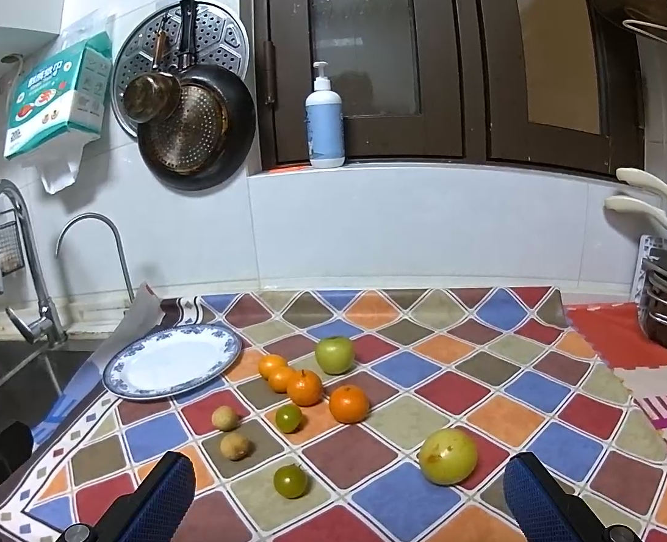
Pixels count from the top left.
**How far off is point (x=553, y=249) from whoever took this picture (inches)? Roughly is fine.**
23 inches

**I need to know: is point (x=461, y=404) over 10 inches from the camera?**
yes

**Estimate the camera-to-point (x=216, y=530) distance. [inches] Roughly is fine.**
9 inches

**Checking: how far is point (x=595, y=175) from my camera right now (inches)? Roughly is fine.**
23 inches

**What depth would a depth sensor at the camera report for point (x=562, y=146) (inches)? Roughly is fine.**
23 inches

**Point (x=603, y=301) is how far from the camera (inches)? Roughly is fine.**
23 inches

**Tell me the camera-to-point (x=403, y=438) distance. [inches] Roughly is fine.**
13 inches

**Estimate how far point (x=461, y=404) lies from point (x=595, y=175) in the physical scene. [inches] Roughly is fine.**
21 inches

